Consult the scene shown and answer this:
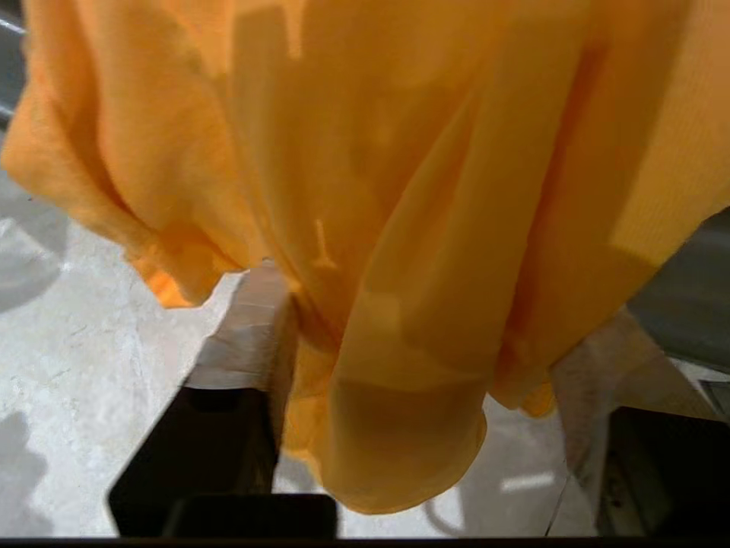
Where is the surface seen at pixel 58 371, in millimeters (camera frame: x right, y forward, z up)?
(-283, 453, -90)

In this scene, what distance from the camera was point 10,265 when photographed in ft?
1.507

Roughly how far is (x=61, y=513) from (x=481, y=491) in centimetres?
38.3

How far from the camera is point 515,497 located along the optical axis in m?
0.446

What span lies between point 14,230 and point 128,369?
0.557 ft

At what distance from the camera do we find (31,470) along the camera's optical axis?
448 millimetres

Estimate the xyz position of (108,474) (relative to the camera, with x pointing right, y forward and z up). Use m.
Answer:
(-0.237, 0.454, -0.186)

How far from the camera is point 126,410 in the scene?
1.479 feet

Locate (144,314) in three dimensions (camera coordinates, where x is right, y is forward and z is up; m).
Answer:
(-0.205, 0.457, -0.038)

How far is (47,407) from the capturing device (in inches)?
17.77

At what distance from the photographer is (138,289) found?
1.526ft

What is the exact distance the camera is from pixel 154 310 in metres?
0.459

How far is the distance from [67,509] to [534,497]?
1.403 feet

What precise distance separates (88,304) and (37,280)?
2.09 inches

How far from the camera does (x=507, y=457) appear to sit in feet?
1.469

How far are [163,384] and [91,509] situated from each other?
13.0 centimetres

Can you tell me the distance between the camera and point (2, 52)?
147 mm
